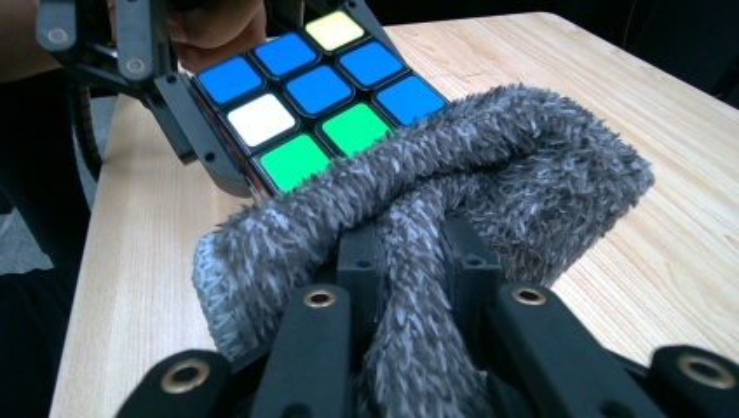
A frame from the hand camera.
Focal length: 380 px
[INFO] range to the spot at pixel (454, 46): 47.7 cm.
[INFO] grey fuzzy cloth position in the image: (488, 166)
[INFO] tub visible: No.
